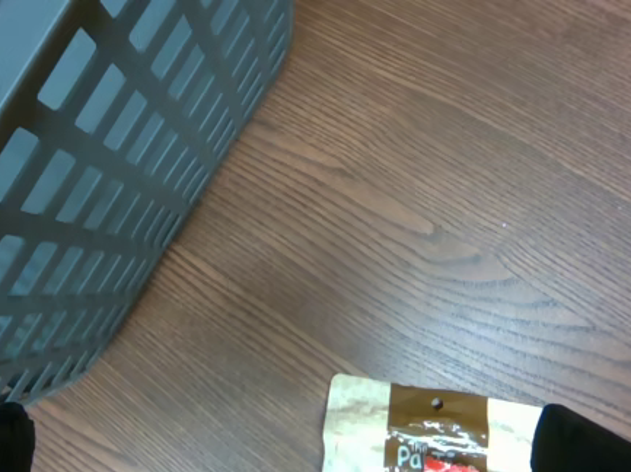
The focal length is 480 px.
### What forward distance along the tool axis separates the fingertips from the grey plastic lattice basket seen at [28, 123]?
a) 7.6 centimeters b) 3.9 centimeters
a

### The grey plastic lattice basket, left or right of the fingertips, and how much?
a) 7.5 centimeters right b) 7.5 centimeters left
b

